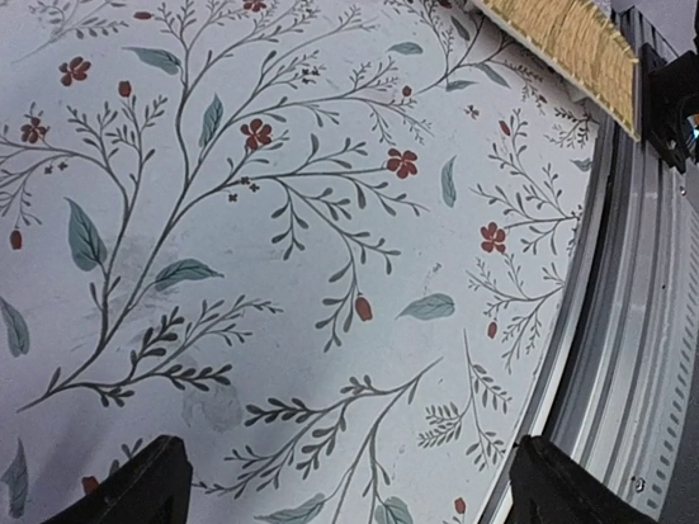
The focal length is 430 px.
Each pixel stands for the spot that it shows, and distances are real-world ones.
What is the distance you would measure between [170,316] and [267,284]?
4.1 centimetres

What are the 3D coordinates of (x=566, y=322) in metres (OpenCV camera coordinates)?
(0.128, 0.037, 0.233)

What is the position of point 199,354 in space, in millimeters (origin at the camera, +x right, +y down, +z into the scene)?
(-56, 35, 154)

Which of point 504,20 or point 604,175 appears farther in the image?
point 604,175

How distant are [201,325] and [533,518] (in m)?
0.129

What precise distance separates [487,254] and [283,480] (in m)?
0.146

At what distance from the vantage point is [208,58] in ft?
0.615

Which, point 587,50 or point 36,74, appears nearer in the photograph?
point 36,74

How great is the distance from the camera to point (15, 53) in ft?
0.492

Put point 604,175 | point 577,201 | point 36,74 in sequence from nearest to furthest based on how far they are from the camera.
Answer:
point 36,74 < point 577,201 < point 604,175

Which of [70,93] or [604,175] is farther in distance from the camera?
[604,175]

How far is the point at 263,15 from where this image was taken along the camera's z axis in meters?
0.207

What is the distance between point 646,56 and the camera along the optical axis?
39.0 cm

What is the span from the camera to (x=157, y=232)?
160 millimetres

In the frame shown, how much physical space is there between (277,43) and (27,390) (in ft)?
0.651

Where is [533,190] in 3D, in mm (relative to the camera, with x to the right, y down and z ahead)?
(112, -42, 244)

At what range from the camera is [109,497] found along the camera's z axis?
65mm

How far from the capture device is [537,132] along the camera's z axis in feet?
0.860

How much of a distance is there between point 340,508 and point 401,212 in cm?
13.5

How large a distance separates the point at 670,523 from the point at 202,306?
13.97 inches

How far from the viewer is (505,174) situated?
238 mm

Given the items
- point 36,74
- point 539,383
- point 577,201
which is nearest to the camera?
point 36,74

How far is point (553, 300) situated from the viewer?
22.7 cm
